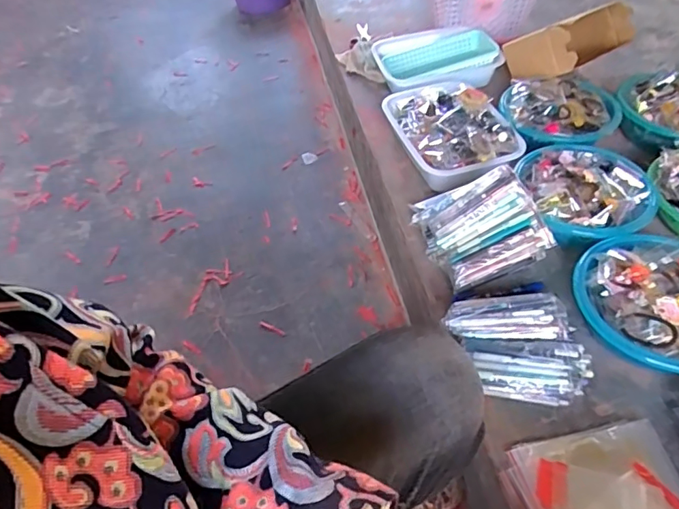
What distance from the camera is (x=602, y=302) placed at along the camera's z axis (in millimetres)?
715

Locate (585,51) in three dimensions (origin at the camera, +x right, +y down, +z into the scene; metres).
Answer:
(0.523, -0.433, 1.058)

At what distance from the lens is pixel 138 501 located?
0.215m

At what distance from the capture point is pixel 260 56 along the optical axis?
1706mm

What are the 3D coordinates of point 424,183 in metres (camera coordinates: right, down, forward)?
(0.168, -0.142, 0.989)

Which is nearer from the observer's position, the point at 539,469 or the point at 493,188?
the point at 539,469

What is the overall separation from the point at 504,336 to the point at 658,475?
0.764 feet

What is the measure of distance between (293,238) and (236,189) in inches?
9.69

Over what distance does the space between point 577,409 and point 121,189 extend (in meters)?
1.208

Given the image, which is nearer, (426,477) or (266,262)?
(426,477)

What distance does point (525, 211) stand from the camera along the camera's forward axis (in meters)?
0.778

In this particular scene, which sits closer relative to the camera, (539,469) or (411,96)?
(539,469)

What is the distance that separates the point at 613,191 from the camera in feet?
2.710

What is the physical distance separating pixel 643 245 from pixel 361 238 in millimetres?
564

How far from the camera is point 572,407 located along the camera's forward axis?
700 mm

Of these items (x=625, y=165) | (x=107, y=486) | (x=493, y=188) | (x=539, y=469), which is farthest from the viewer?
(x=625, y=165)

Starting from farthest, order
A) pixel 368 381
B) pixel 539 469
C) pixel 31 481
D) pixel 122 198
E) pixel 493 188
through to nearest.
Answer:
pixel 122 198 → pixel 493 188 → pixel 539 469 → pixel 368 381 → pixel 31 481

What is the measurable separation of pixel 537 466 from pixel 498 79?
0.847m

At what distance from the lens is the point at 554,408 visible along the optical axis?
69.2cm

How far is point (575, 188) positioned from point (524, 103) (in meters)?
0.246

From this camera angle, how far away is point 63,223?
4.226 ft

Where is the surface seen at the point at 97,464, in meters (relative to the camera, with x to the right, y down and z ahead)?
(-0.104, 0.090, 0.212)

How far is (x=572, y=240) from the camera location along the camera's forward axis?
2.722ft
